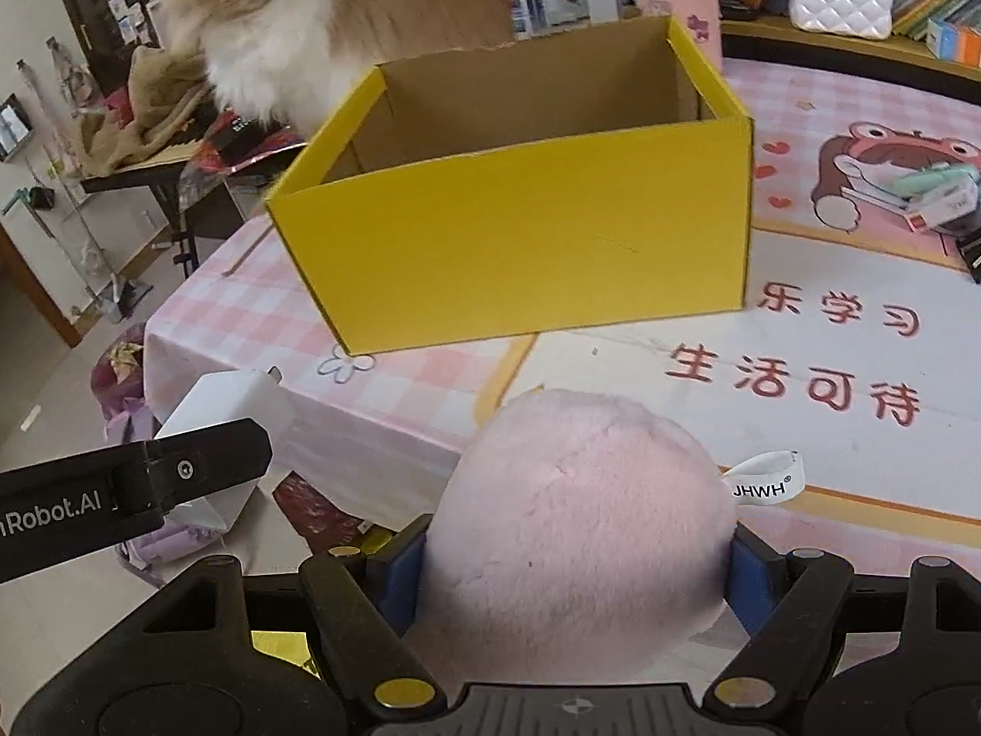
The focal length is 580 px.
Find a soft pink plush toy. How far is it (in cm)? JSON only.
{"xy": [583, 524], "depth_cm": 10.5}
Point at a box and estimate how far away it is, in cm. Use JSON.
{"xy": [566, 178], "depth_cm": 25.1}
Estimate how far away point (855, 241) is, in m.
0.35
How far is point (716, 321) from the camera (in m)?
0.31
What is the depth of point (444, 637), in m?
0.11
